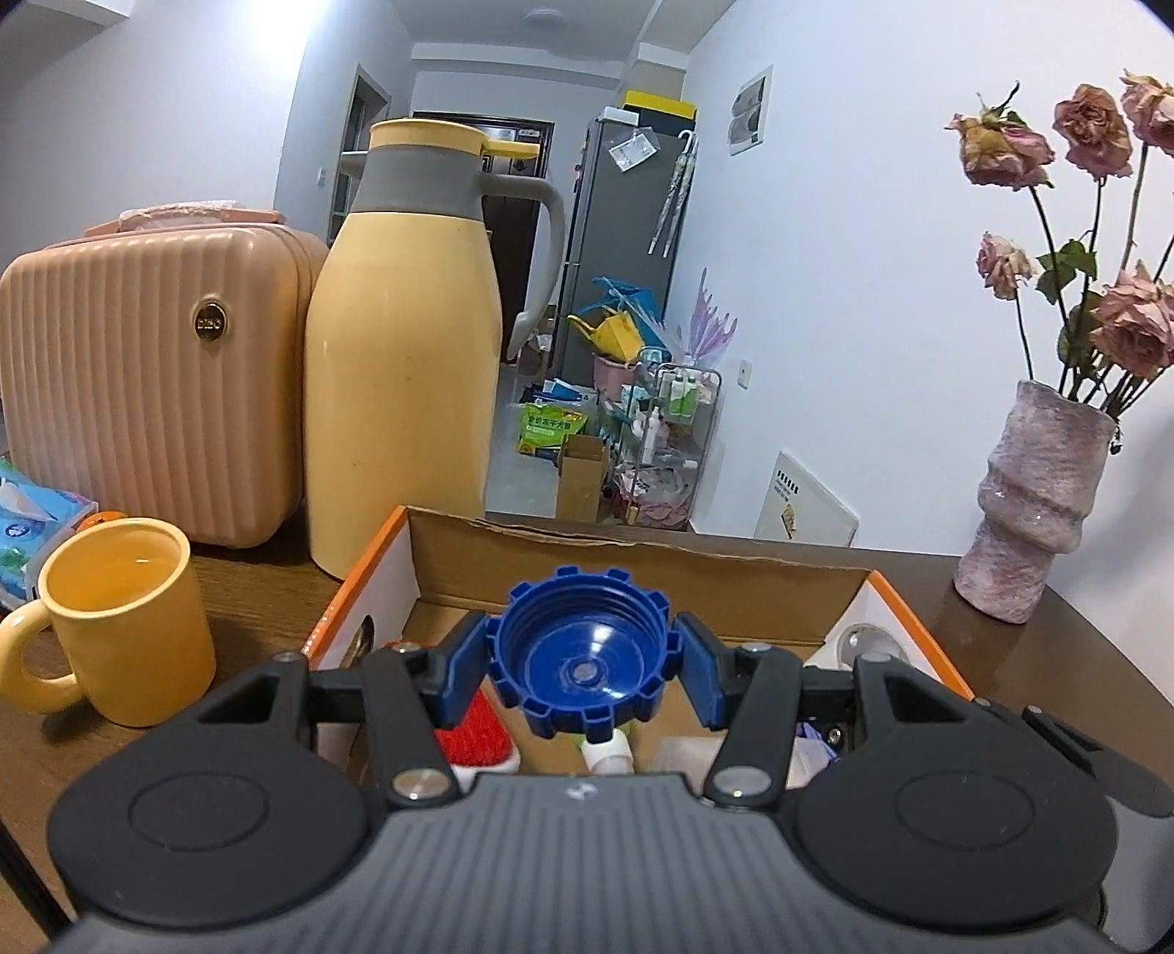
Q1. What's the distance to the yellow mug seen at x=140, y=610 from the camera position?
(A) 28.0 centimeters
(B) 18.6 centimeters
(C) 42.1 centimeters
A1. B

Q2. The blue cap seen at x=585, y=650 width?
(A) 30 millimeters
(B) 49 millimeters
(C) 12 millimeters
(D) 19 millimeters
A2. B

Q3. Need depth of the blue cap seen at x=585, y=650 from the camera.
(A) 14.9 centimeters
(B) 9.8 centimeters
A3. A

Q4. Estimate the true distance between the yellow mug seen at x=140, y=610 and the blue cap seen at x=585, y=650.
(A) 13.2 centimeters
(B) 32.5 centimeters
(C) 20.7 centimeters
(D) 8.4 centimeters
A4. C

